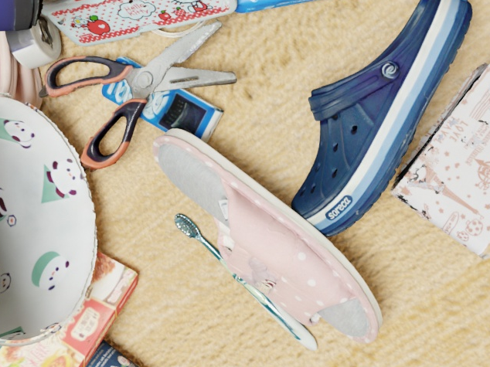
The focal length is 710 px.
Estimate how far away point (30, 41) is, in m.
0.730
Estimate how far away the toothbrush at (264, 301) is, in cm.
71.6
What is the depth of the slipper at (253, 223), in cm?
67.0
